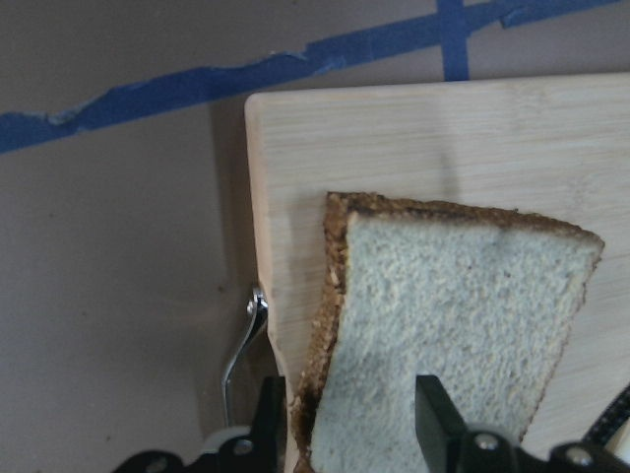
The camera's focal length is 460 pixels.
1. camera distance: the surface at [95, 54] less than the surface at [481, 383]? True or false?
True
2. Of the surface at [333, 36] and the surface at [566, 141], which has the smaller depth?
That's the surface at [333, 36].
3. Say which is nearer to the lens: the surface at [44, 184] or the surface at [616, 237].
The surface at [44, 184] is closest.
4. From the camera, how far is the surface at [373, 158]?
The camera is 14.4 cm from the surface at [373, 158].
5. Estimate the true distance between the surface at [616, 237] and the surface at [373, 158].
About 11.9 cm.
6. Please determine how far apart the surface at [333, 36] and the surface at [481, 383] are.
About 13.5 cm apart.
